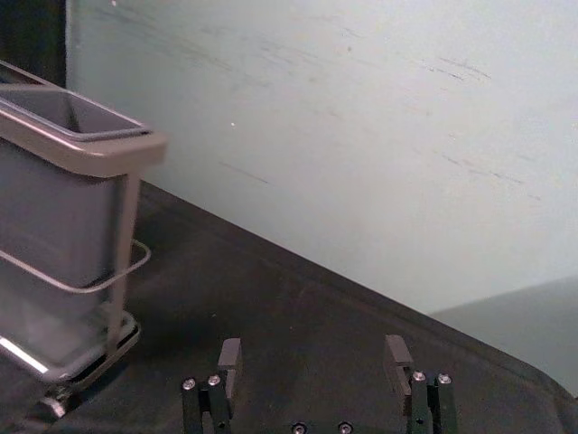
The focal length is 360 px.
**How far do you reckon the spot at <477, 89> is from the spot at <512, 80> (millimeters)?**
~51 mm

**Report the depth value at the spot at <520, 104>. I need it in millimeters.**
It's about 570 mm away.

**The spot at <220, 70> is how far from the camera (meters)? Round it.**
The depth is 0.71 m.

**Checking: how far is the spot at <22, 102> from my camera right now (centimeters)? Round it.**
I'd estimate 19 cm.

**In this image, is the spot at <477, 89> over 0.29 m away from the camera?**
yep

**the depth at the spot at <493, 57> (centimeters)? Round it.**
Estimated at 56 cm.

